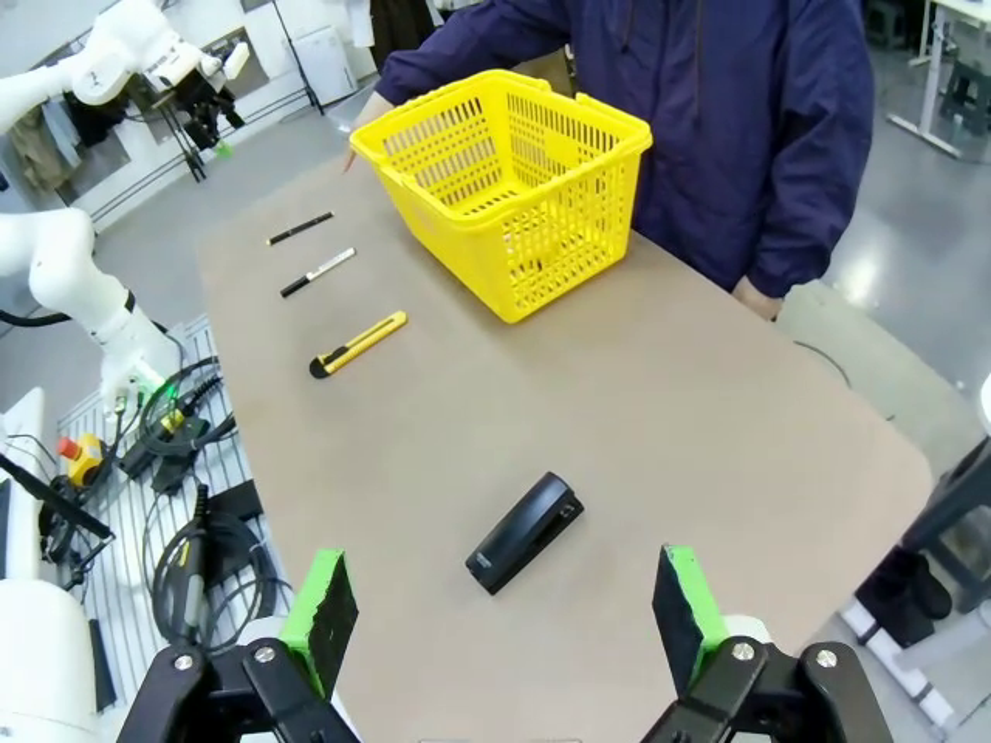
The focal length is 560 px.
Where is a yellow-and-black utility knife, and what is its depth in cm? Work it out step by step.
Position in the image: (358, 345)
Edges: (312, 372), (408, 318)
Size in pixels = sqrt((408 - 312)^2 + (372 - 318)^2) = 110 px
True size: about 14.4 cm
Depth = focal length * true size / size in pixels = 560 * 14.4 / 110 = 73.3 cm
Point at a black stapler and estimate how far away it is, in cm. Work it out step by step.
Position in the image: (525, 531)
Edges: (476, 580), (568, 488)
Size in pixels = sqrt((568 - 476)^2 + (580 - 488)^2) = 130 px
True size: about 11.3 cm
Depth = focal length * true size / size in pixels = 560 * 11.3 / 130 = 48.7 cm
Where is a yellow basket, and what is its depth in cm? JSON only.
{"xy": [511, 177], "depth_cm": 85.9}
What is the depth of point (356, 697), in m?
0.44
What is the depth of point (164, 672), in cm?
8.1
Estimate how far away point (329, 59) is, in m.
3.46
